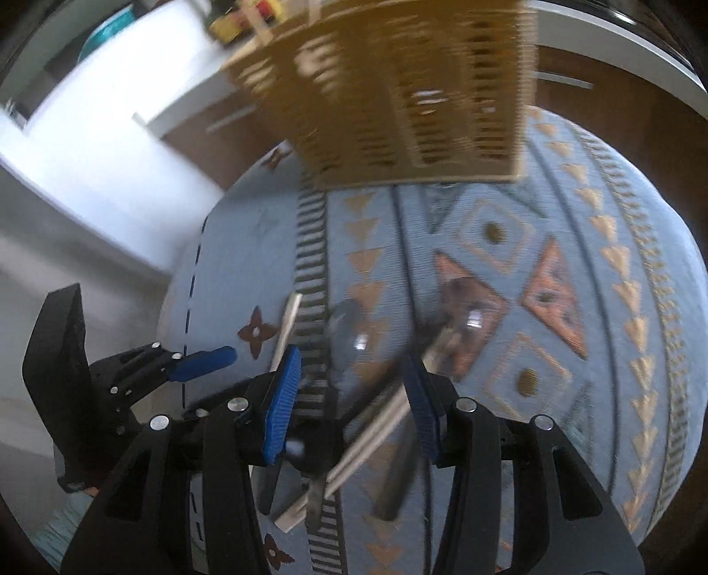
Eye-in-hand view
Say whether point (557, 378) sits closer to the lens than point (325, 330) does. Reply YES or NO. Answer: YES.
checking depth order, point (228, 437) or point (405, 277) nearer the camera? Answer: point (228, 437)
I'd like to know the distance between point (228, 437) and point (405, 277). In mm, please. Digits only. Answer: 151
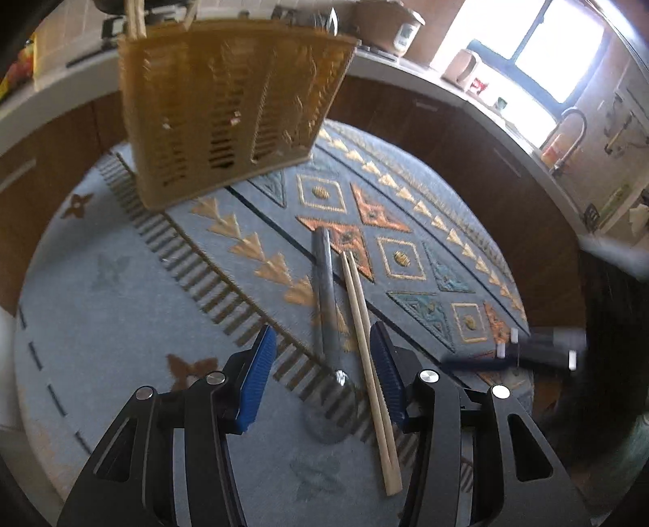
Say whether point (529, 218) sits closer to the lens than point (500, 316) does. Reply YES or NO. Answer: NO.
checking depth order, point (518, 378) or point (138, 285) nearer the camera? Answer: point (138, 285)
I'd like to know the distance between point (500, 316) and point (529, 218). In mm, please. Digits only. Answer: 720
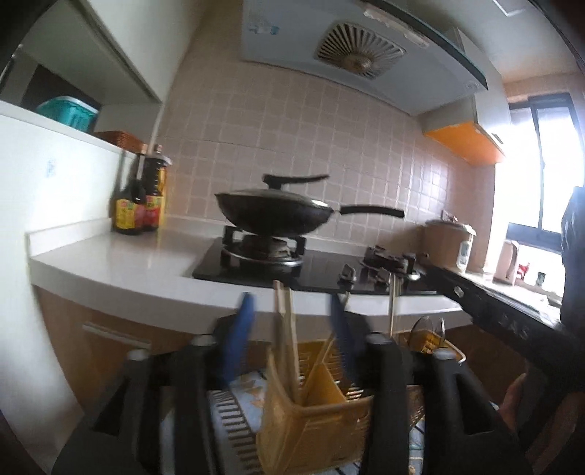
Say whether point (403, 228) sits closer to the lens than point (143, 242) does. Reply YES or NO. Answer: NO.
checking depth order, point (430, 306) or point (142, 355) nearer the camera? Answer: point (142, 355)
I'd like to know the distance between point (430, 306) and point (143, 242). In mm, please. Digits only. Answer: 705
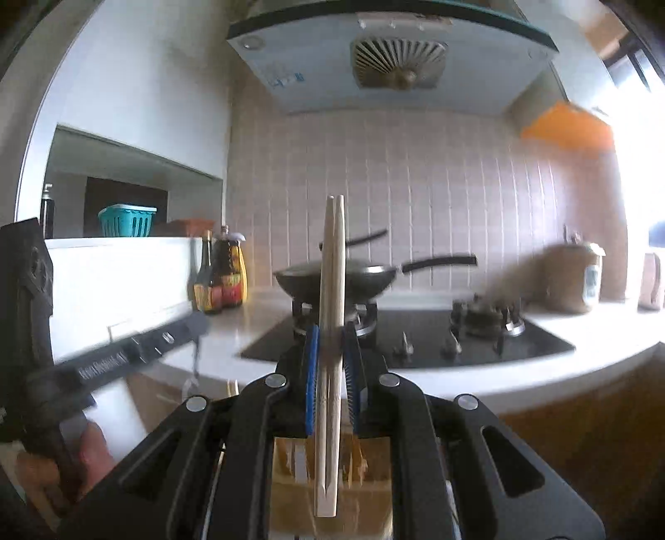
Say whether point (328, 452) sits closer to the lens than point (126, 207) does. Reply YES or NO. Answer: YES.
checking depth order, point (328, 89) or point (473, 315) nearer the camera? Answer: point (473, 315)
I'd like to know the distance between point (473, 315) and point (126, 207). In mm, please. Digits only. Answer: 1042
